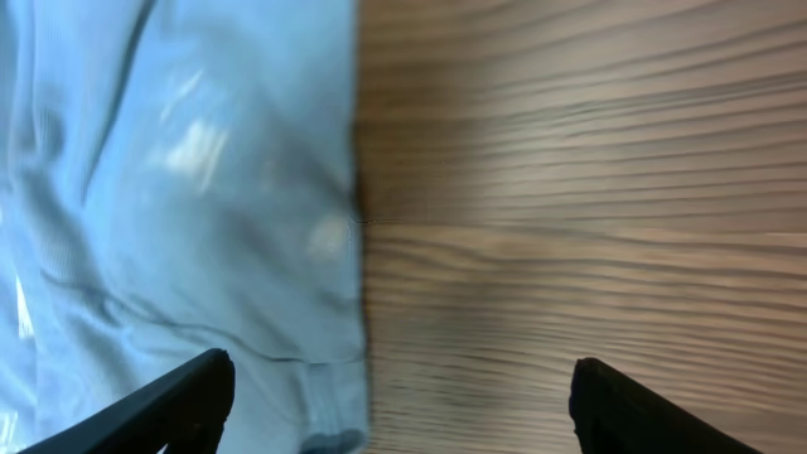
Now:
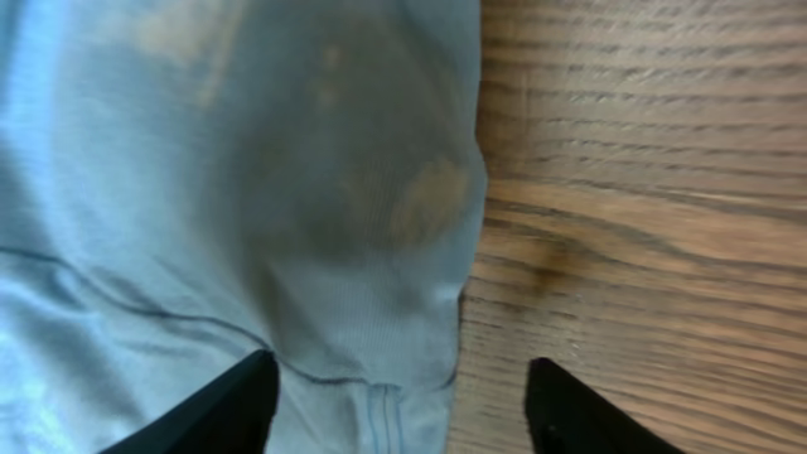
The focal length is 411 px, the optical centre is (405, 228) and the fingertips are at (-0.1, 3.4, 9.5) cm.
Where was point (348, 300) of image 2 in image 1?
[288, 309]
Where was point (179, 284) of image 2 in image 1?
[184, 303]
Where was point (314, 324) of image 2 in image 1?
[270, 323]
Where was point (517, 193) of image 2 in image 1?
[390, 231]
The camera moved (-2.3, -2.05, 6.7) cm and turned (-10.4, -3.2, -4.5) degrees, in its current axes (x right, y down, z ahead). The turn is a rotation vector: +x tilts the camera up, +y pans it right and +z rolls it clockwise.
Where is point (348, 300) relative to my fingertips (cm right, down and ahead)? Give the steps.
In image 1: (288, 309)
Lens distortion: small
Without the rotation = (288, 309) rotated by (10.4, 3.2, 4.5) degrees = (311, 225)
Shift in y = 225 - 300 = -75 px
Pixels from centre = 225 - 228 = -3 px
Depth = (focal length * move down - pixels from centre * move ahead) / shift = (411 * (-2.05) - (-3) * 6.7) / (-75) = (-842.55 - (-20.1)) / (-75) = -822.45 / (-75) = 11.0 cm
Right of the camera = (x - centre x) * depth / focal length = (348 - 405) * 11.0 / 411 = -1.5 cm
Down from the camera = (y - centre y) * depth / focal length = (300 - 228) * 11.0 / 411 = 1.9 cm
Offset = (right, down, depth) - fingertips = (-1.5, 1.9, 11.0) - (-0.1, 3.4, 9.5) = (-1.4, -1.5, 1.5) cm
Between the fingers? no
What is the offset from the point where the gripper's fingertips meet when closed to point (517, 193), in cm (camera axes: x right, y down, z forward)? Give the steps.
In image 1: (390, 231)
Lens distortion: small
Without the rotation = (390, 231) rotated by (10.4, 3.2, 4.5) degrees = (416, 155)
Shift in x = 416 - 517 = -101 px
Pixels from centre = 416 - 405 = 11 px
Depth = (focal length * move right - pixels from centre * move ahead) / shift = (411 * (-2.3) - 11 * 6.7) / (-101) = (-945.3 - 73.7) / (-101) = -1019 / (-101) = 10.1 cm
Right of the camera = (x - centre x) * depth / focal length = (517 - 405) * 10.1 / 411 = 2.8 cm
Down from the camera = (y - centre y) * depth / focal length = (193 - 228) * 10.1 / 411 = -0.9 cm
Offset = (right, down, depth) - fingertips = (2.8, -0.9, 10.1) - (-0.1, 3.4, 9.5) = (2.9, -4.3, 0.6) cm
Between the fingers? no
